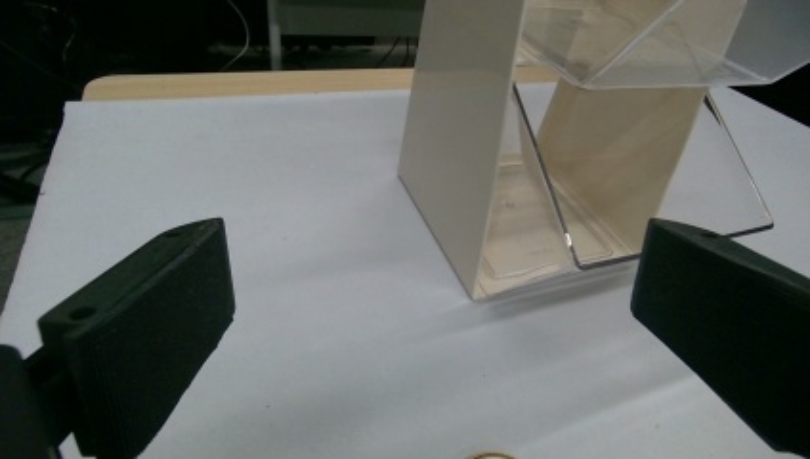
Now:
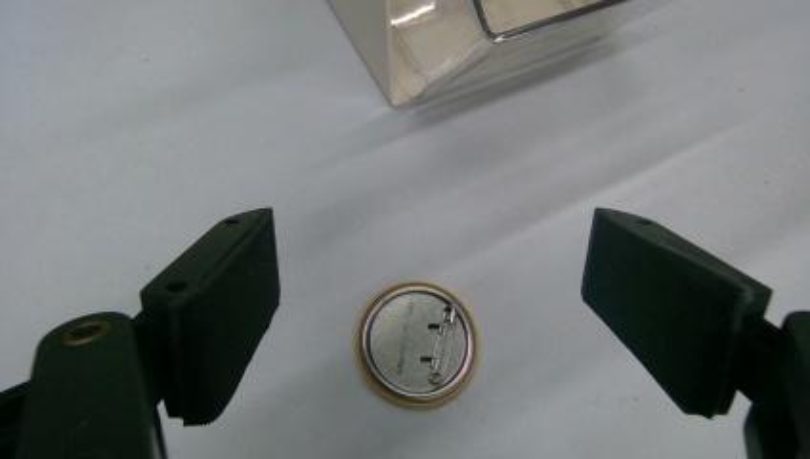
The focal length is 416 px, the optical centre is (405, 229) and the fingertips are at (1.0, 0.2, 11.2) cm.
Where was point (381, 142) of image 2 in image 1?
[463, 326]
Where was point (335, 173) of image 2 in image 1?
[426, 346]
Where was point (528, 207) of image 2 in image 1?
[588, 398]
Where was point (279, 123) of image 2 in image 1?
[382, 300]
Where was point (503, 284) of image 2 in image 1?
out of view
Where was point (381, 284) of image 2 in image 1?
[466, 451]
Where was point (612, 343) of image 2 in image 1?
out of view
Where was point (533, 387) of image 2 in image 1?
out of view
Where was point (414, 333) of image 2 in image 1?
out of view
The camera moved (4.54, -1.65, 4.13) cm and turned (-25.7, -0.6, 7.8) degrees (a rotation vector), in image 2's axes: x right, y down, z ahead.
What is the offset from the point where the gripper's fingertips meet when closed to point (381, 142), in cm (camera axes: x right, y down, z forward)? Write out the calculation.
Match in image 1: (463, 326)
Lens distortion: small
With the camera's turn undone = (463, 326) rotated by (25.7, 0.6, -7.8) degrees = (467, 128)
Shift in x = 467 - 381 = 86 px
Pixels from centre = 467 - 405 = 62 px
Depth = (focal length * move right - pixels from centre * move ahead) / shift = (416 * 4.54 - 62 * 4.13) / 86 = (1888.64 - 256.06) / 86 = 1632.58 / 86 = 19.0 cm
Right of the camera = (x - centre x) * depth / focal length = (381 - 405) * 19.0 / 416 = -1.1 cm
Down from the camera = (y - centre y) * depth / focal length = (142 - 229) * 19.0 / 416 = -4.0 cm
From the fingertips = (right, down, depth) - fingertips = (-1.1, -4.0, 19.0) - (1.0, 0.2, 11.2) = (-2.1, -4.2, 7.8) cm
Between the fingers? no
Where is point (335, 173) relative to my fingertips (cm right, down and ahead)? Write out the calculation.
Match in image 1: (426, 346)
Lens distortion: small
With the camera's turn undone = (426, 346) rotated by (25.7, 0.6, -7.8) degrees = (433, 152)
Shift in x = 433 - 335 = 98 px
Pixels from centre = 433 - 405 = 28 px
Depth = (focal length * move right - pixels from centre * move ahead) / shift = (416 * 4.54 - 28 * 4.13) / 98 = (1888.64 - 115.64) / 98 = 1773 / 98 = 18.1 cm
Right of the camera = (x - centre x) * depth / focal length = (335 - 405) * 18.1 / 416 = -3.0 cm
Down from the camera = (y - centre y) * depth / focal length = (173 - 229) * 18.1 / 416 = -2.4 cm
From the fingertips = (right, down, depth) - fingertips = (-3.0, -2.4, 18.1) - (1.0, 0.2, 11.2) = (-4.0, -2.6, 6.9) cm
Between the fingers? no
